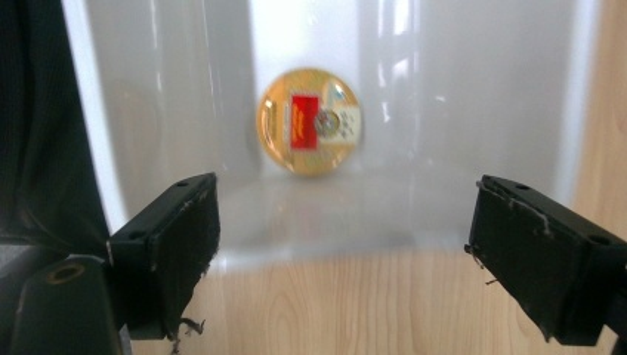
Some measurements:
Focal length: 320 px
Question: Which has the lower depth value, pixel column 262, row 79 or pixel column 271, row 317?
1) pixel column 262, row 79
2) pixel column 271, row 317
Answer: 1) pixel column 262, row 79

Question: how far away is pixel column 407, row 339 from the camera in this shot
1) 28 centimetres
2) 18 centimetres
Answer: 1) 28 centimetres

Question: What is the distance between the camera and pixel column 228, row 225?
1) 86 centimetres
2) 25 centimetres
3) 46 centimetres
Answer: 2) 25 centimetres

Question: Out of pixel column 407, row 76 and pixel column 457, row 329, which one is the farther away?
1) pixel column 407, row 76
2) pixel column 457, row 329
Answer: 2) pixel column 457, row 329

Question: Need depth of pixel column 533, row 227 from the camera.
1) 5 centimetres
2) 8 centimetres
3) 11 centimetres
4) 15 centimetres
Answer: 2) 8 centimetres

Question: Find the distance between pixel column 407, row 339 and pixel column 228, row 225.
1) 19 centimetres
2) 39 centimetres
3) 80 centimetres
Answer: 1) 19 centimetres

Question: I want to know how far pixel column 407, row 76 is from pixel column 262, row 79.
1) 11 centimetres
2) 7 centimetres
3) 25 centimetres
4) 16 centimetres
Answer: 1) 11 centimetres

